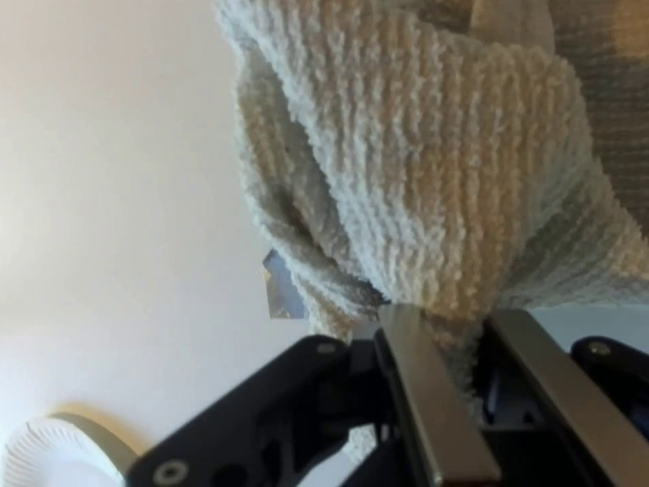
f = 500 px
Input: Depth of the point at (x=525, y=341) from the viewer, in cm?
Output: About 10.8 centimeters.
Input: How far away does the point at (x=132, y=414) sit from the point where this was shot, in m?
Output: Looks like 0.388 meters.
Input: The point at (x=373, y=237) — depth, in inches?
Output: The point at (x=373, y=237) sits about 4.9 inches away.
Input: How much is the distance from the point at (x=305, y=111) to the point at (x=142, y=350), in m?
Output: My estimate is 0.297 meters.
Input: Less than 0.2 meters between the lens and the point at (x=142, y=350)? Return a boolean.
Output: False
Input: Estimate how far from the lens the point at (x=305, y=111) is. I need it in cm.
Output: The camera is 11.8 centimeters from the point at (x=305, y=111).
